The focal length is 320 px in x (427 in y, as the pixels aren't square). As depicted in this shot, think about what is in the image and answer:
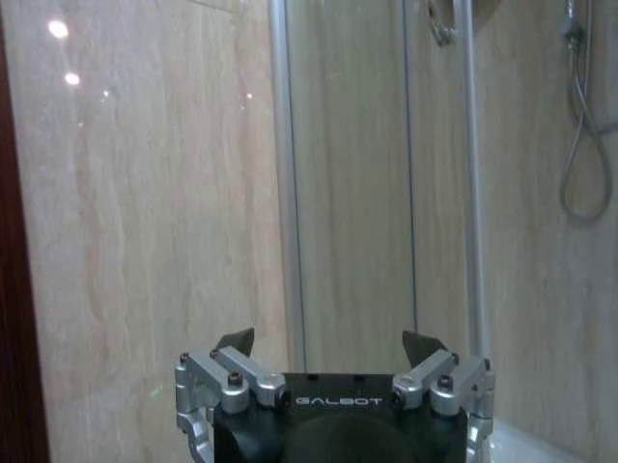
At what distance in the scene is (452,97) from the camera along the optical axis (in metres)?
0.47

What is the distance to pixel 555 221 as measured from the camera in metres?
1.03

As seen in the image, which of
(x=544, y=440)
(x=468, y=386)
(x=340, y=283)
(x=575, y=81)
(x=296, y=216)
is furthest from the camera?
(x=544, y=440)

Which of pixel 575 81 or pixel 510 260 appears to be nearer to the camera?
pixel 575 81

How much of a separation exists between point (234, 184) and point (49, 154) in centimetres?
33.8

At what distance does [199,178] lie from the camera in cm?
70.0

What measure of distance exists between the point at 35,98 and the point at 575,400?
59.99 inches

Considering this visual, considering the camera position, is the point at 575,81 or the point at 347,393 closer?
the point at 347,393

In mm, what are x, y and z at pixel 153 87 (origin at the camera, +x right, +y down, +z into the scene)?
(-330, -225, 646)

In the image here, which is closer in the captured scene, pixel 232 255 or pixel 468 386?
pixel 468 386

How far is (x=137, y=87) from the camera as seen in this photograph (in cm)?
63.1

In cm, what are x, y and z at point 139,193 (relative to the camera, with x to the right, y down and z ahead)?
(-35.2, -6.1, 63.6)

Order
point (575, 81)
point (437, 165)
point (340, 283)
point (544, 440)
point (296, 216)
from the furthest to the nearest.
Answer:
1. point (544, 440)
2. point (575, 81)
3. point (296, 216)
4. point (340, 283)
5. point (437, 165)

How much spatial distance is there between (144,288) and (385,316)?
1.588 ft

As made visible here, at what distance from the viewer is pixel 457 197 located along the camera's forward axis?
47.7 centimetres

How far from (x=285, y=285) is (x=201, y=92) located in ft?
1.29

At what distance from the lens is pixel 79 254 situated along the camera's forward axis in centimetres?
58.5

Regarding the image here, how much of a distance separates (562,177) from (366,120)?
0.82 meters

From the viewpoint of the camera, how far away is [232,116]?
73.8cm

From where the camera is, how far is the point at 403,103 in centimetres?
51.9

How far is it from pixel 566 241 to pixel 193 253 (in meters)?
1.12

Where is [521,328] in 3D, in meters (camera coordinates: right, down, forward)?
(0.743, 0.255, 1.125)

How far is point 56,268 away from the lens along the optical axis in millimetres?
567
